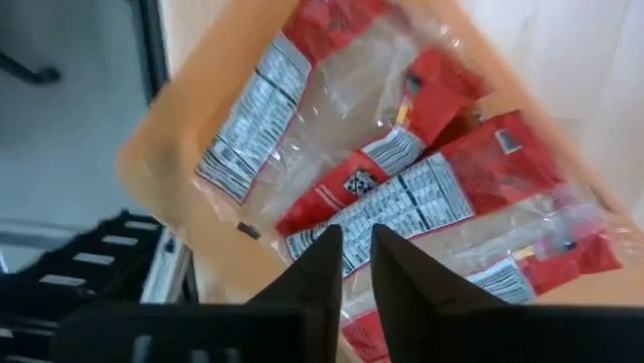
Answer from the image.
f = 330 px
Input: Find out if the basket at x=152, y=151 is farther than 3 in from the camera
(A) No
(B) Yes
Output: B
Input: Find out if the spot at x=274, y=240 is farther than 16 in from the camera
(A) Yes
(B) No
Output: B
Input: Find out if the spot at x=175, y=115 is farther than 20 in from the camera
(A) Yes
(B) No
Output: B
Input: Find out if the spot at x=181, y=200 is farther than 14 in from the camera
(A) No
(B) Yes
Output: A
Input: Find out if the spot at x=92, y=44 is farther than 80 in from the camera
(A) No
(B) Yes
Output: A
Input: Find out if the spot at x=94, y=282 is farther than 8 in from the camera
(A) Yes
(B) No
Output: A
